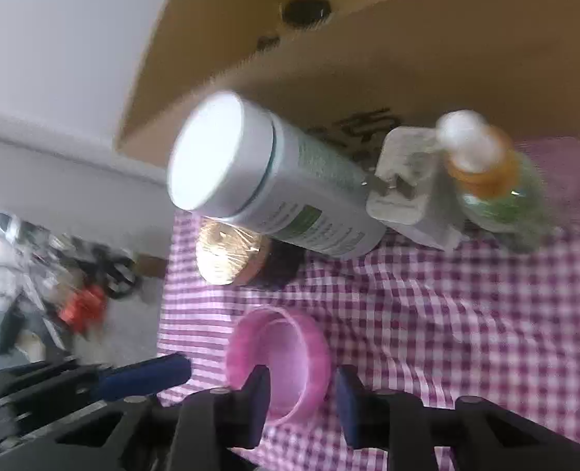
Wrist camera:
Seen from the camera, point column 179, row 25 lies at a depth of 0.247 meters.
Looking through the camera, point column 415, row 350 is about 0.190 meters away.
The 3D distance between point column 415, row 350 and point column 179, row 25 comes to 0.267 meters.
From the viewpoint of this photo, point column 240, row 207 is 0.156 meters away.
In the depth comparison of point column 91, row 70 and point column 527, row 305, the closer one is point column 527, row 305.
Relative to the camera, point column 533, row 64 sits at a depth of 0.117 meters.
